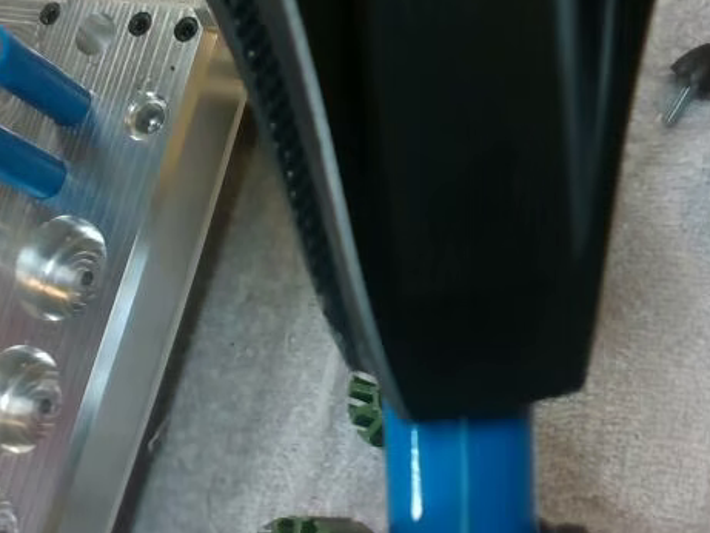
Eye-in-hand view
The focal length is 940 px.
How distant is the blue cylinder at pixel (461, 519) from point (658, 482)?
9.8 inches

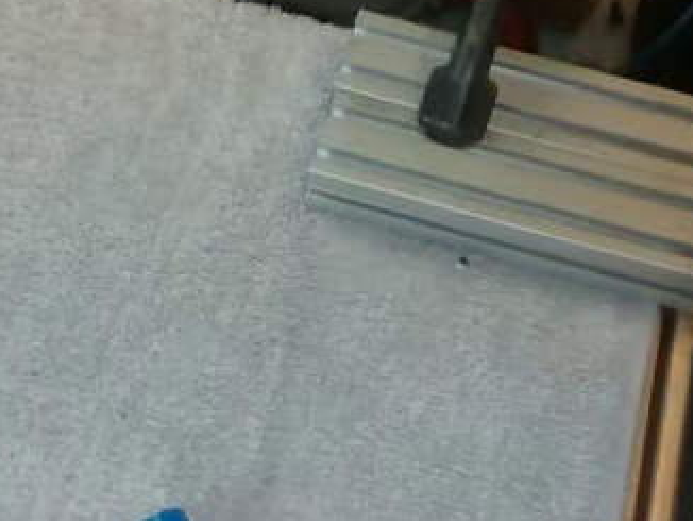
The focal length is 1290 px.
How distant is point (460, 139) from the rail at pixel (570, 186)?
1.6 inches

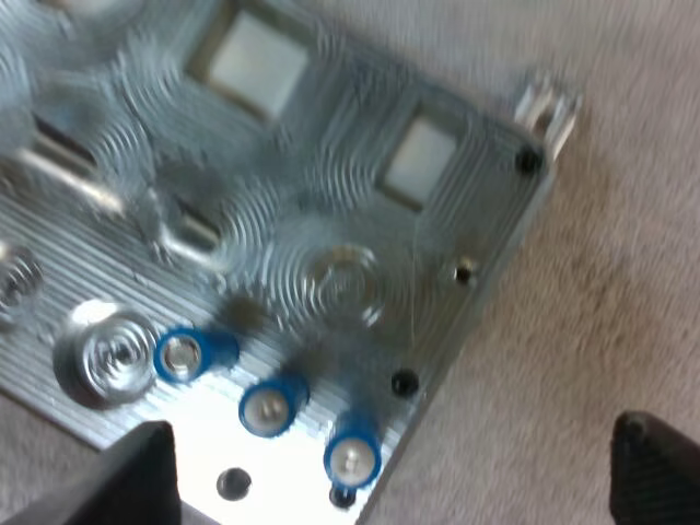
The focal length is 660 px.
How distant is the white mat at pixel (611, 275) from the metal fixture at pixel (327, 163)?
5.8 inches

